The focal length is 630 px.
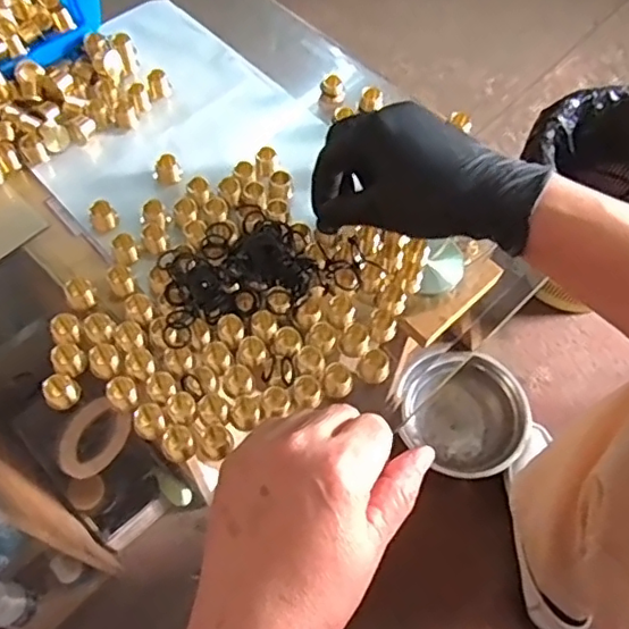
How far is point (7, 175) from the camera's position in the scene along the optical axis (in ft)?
1.585

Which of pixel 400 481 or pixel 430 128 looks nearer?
pixel 400 481

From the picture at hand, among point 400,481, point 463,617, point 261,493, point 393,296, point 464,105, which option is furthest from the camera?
point 464,105

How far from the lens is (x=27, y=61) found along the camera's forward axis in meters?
0.495

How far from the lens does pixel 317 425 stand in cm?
30.6

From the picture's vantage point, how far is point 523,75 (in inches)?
50.65

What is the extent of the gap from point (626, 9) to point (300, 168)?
3.998ft

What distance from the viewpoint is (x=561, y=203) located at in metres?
0.358

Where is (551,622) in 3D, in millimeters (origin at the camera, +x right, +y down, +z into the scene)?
(280, 365, 749)

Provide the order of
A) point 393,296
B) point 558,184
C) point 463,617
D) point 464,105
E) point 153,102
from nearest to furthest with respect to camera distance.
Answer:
1. point 558,184
2. point 393,296
3. point 153,102
4. point 463,617
5. point 464,105

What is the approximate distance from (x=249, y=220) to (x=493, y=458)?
0.573 m

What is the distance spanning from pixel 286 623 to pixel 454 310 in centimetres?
53.2

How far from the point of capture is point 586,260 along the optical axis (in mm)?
369

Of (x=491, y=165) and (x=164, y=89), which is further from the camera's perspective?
(x=164, y=89)

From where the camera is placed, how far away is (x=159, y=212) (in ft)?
1.520

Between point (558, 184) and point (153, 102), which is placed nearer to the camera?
point (558, 184)

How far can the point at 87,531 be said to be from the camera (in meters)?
0.745

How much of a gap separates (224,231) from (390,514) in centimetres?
23.7

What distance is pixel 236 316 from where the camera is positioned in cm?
42.2

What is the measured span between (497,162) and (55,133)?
33.6 centimetres

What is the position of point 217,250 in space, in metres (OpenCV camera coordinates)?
(-0.068, -0.045, 0.441)

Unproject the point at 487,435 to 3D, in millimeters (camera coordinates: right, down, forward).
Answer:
(245, 172, 903)

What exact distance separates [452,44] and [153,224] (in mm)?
1051
